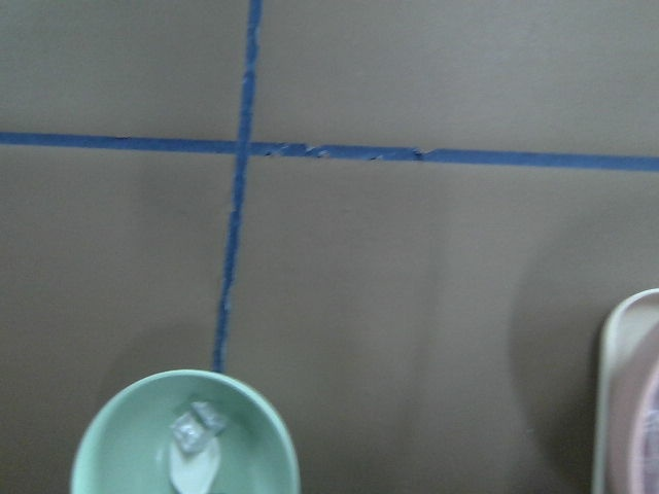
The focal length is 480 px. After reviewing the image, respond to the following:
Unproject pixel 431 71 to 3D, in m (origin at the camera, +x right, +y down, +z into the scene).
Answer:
(0.073, -0.125, 0.343)

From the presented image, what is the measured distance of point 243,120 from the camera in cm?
35.3

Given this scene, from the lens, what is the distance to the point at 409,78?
0.34m

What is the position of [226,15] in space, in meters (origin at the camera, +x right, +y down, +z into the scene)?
(-0.080, -0.175, 0.363)

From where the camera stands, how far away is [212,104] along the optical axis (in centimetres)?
35.7

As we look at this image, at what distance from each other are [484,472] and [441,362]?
76 millimetres

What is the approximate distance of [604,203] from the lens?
0.32 meters

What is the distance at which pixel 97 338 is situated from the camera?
34.8 cm

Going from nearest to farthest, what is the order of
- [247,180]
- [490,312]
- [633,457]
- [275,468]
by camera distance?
[633,457] → [275,468] → [490,312] → [247,180]

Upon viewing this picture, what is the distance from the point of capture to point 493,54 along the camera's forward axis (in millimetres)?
340

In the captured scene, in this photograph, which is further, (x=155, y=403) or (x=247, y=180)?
(x=247, y=180)

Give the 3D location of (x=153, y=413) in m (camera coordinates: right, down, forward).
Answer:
(-0.114, 0.108, 0.307)

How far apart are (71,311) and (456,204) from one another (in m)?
0.29

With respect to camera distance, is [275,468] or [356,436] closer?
[275,468]

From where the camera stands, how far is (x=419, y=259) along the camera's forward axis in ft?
1.09

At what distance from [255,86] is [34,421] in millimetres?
295

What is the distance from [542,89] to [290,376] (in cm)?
26.7

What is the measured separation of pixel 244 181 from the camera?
349mm

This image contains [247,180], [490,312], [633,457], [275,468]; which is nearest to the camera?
[633,457]

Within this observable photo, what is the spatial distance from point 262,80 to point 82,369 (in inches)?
9.86

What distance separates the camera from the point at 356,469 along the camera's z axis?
322 mm

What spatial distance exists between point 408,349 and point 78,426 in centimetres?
24.3

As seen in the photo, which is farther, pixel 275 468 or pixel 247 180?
pixel 247 180
